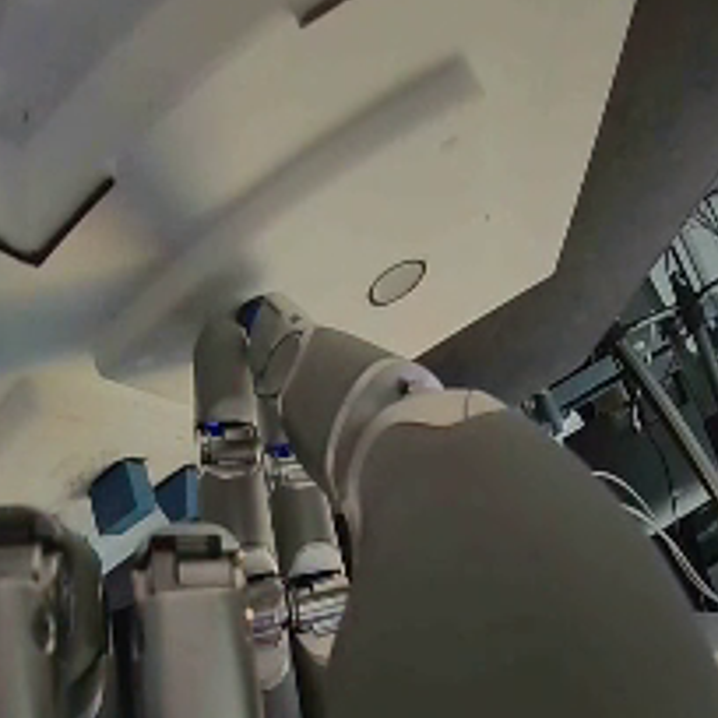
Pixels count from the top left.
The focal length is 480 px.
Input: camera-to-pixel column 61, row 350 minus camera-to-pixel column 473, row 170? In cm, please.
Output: -3.1 cm
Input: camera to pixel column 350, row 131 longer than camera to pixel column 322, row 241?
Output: no
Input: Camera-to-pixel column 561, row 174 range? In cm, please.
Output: 17.1 cm
